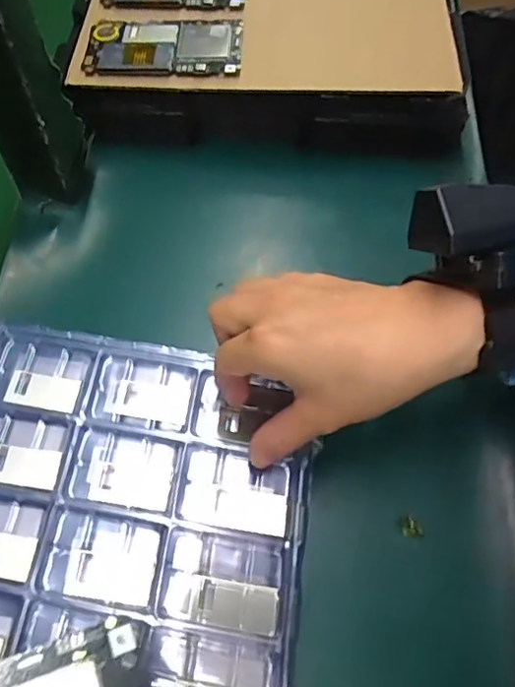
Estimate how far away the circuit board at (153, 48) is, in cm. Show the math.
Edges: (88, 48), (241, 48)
Actual size ≈ 12.2 cm
Size in pixels = 241 − 88 = 153 px
Focal length ≈ 560 px
Depth = focal length × actual size / size in pixels = 560 × 12.2 / 153 = 44.7 cm
